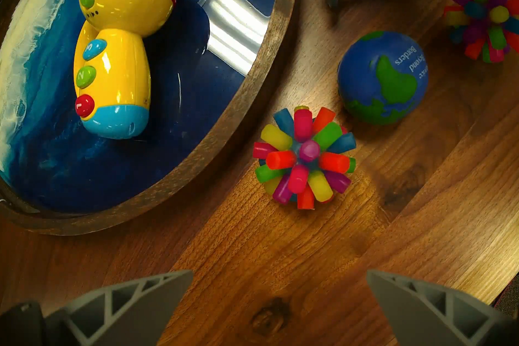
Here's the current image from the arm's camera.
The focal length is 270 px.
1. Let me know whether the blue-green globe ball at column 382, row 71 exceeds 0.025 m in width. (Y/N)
Y.
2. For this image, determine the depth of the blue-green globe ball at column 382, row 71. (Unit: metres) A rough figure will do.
0.16 m.
